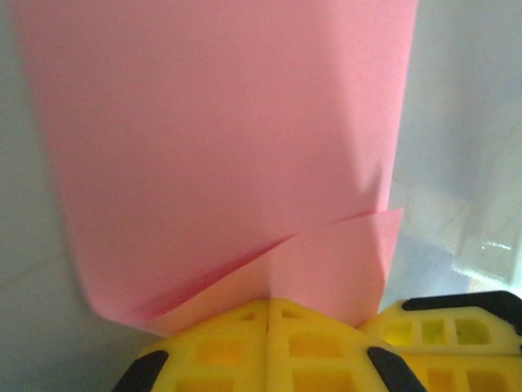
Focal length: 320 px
Operator: How far is it from the fingertips to the pink paper at column 216, row 130 (cm)?
Robot: 5.6 cm.
